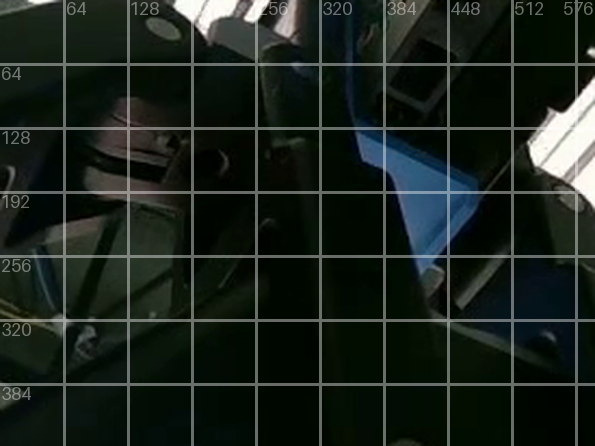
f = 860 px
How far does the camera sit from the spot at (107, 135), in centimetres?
10.6 cm

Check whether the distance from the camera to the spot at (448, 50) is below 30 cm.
yes

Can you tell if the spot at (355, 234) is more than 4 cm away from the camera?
yes

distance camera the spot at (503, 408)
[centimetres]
8.6 cm

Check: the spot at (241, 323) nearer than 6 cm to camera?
no

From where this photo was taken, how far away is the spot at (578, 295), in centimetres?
10.0 cm

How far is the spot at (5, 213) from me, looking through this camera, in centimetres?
9.5 cm

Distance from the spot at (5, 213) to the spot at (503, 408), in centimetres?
5.6 cm

